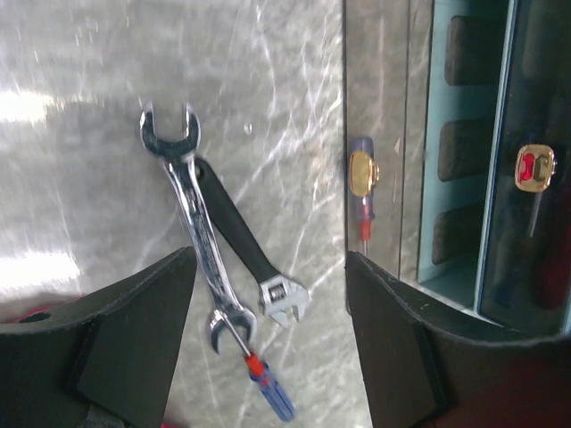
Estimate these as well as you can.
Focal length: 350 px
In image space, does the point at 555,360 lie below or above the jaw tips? Below
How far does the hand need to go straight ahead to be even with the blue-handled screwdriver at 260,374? 0.015 m
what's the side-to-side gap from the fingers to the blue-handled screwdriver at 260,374 Left by 0.017 m
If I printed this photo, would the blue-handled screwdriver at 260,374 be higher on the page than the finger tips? No
